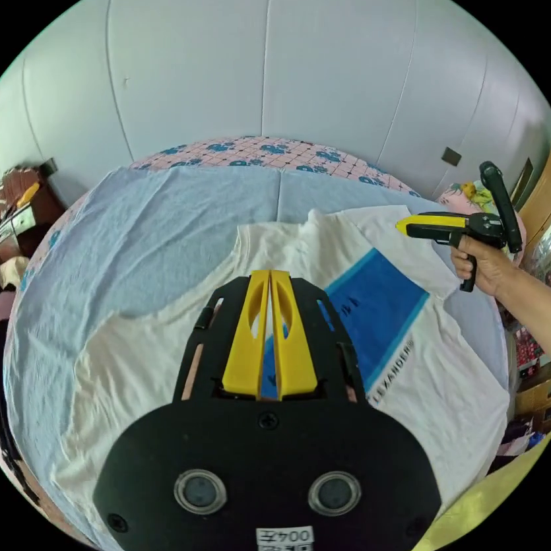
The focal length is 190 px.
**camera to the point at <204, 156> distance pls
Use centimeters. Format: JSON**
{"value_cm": 60.6}

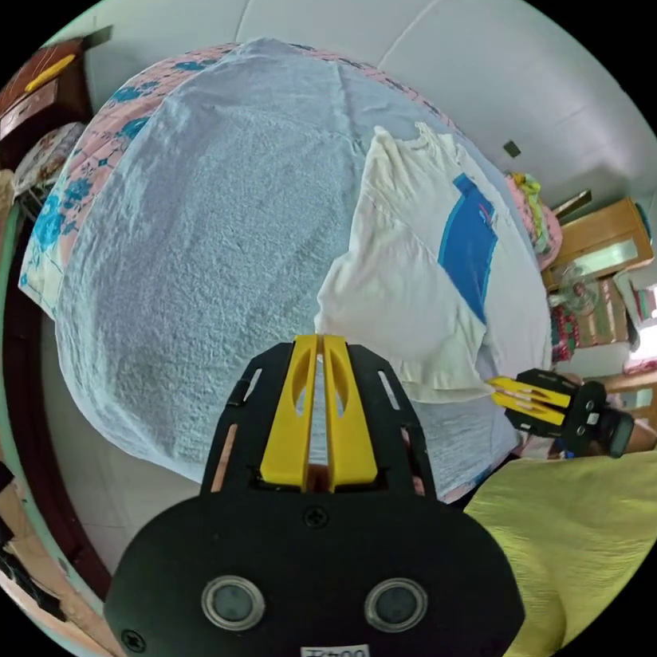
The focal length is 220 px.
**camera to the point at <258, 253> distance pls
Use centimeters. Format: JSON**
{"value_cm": 23.9}

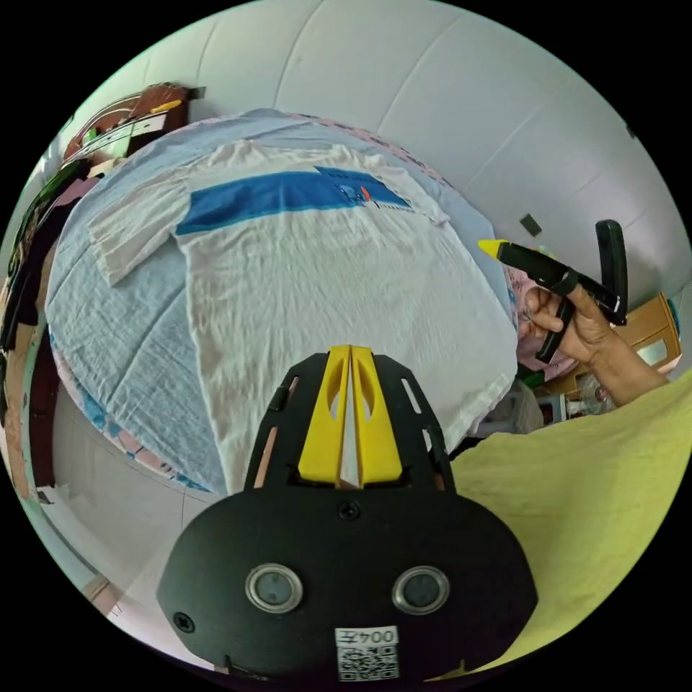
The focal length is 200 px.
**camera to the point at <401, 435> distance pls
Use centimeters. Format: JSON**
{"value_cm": 7.2}

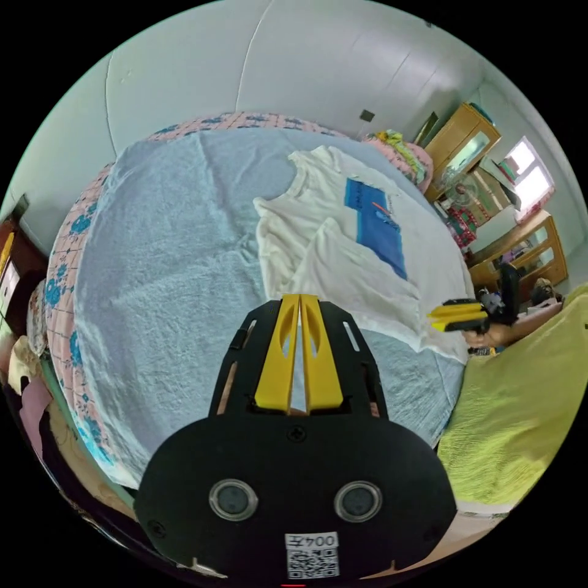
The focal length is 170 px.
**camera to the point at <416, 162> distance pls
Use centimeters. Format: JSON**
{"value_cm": 114.5}

